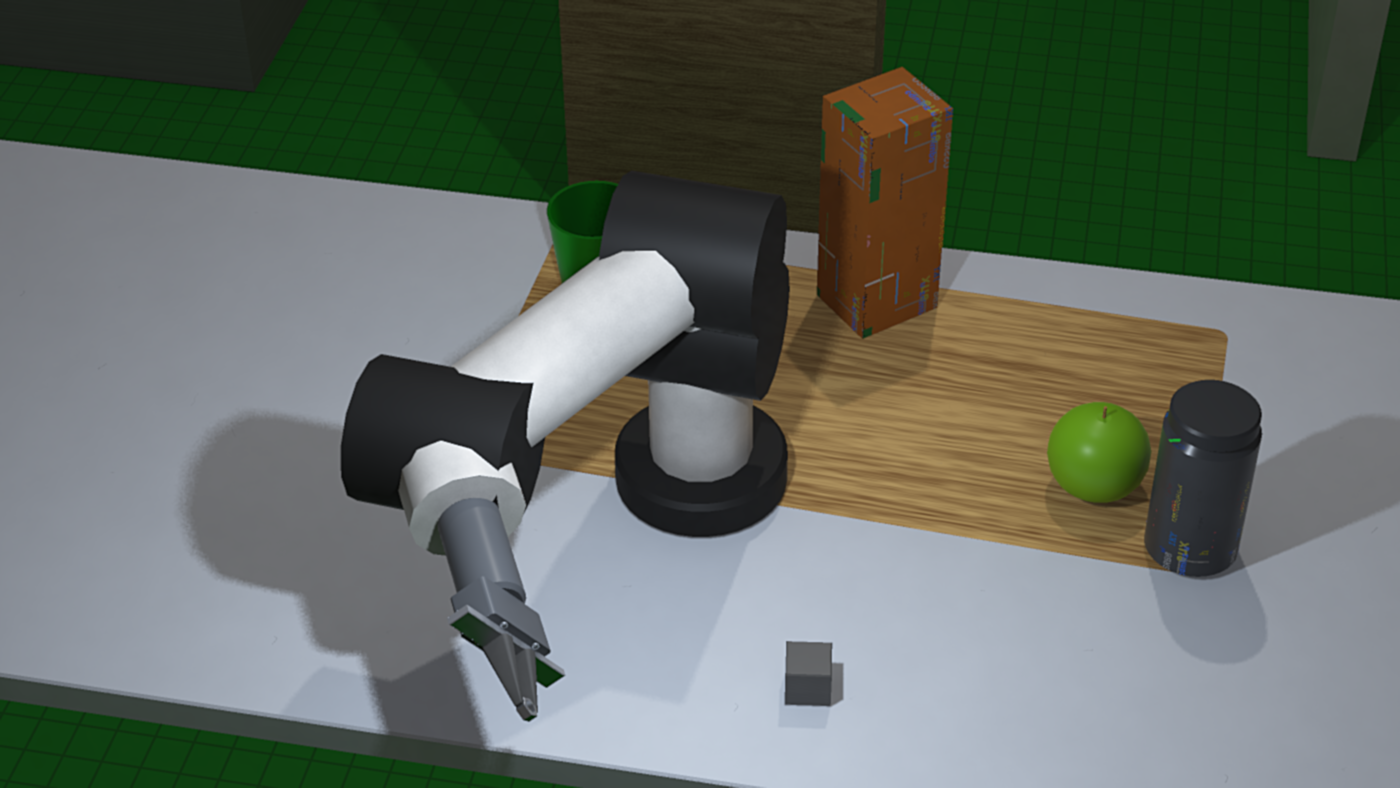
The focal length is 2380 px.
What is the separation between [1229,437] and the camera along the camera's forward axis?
1.681 metres

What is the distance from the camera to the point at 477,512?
154.9 cm

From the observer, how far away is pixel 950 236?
3.603 metres

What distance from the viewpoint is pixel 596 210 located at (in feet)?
6.556

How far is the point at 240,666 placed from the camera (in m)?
1.717

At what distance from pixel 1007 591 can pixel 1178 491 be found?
14.8 centimetres

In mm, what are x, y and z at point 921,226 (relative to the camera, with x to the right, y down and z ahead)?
(181, -137, 1940)

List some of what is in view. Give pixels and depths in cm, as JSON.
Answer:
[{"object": "box", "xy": [882, 200], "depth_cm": 189.6}, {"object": "block", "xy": [808, 673], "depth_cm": 166.5}]

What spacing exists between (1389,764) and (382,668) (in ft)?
2.335

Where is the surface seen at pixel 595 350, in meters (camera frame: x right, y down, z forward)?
(-0.071, -0.030, 1.623)

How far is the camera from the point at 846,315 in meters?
1.993

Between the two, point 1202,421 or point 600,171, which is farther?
point 600,171

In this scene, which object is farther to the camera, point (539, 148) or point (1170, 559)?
point (539, 148)

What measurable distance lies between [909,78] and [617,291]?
1.308 feet

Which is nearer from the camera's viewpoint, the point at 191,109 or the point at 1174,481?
the point at 1174,481

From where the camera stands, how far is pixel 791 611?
1.754 meters

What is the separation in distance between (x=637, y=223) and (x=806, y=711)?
0.364 metres

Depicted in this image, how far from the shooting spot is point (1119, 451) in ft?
5.869
